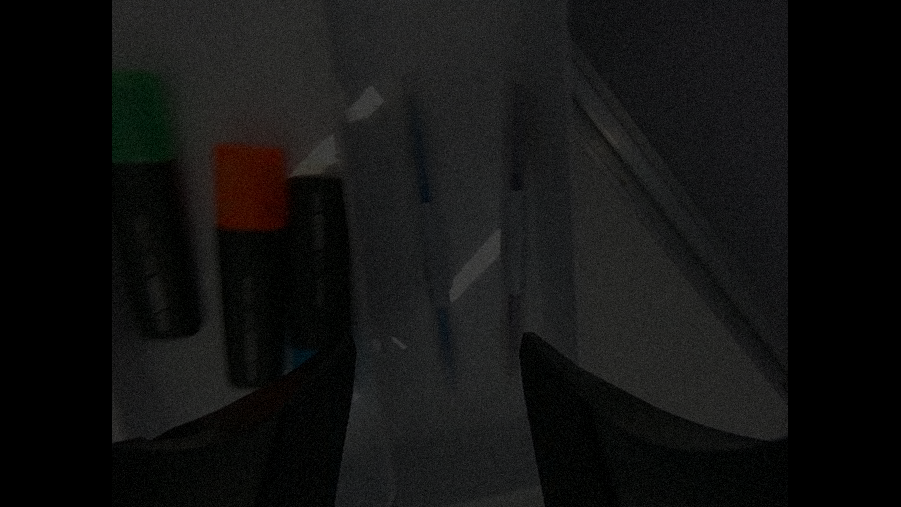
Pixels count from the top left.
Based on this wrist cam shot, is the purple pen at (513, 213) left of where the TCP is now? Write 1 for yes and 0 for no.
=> 0
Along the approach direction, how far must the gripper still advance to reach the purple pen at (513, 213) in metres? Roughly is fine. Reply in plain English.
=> Along where the gripper points, the separation between its tips and the purple pen at (513, 213) is 0.08 m.
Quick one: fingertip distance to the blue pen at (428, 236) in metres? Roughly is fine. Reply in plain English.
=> The blue pen at (428, 236) lies roughly 0.07 m from the fingertips.
